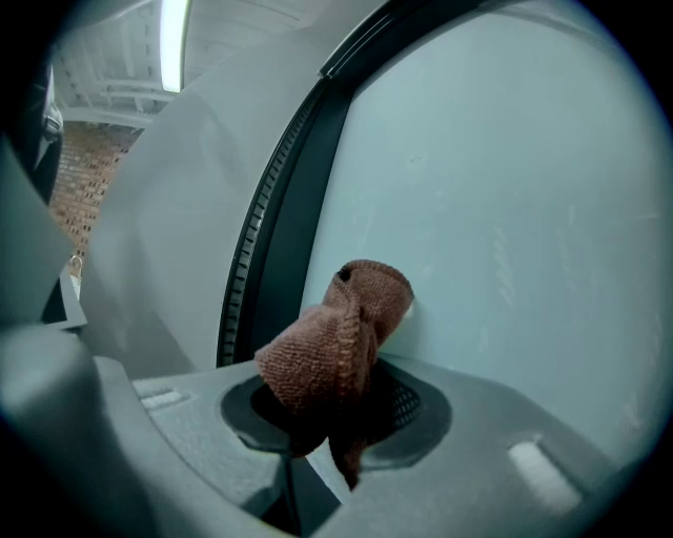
The camera sees pixel (428,334) at a depth of 75mm.
The estimated depth of pixel (382,239) from the camera is 121mm.
As far as I can tell, pixel (230,202) is 232mm from the camera.
Pixel (233,317) is at a depth of 161mm.
The range from the camera to pixel (415,328) is 82mm.
Checking pixel (409,264) against pixel (343,190), the farther from the camera turns out to be pixel (343,190).
The distance separating pixel (343,190) and pixel (233,317) is roughly 205mm.
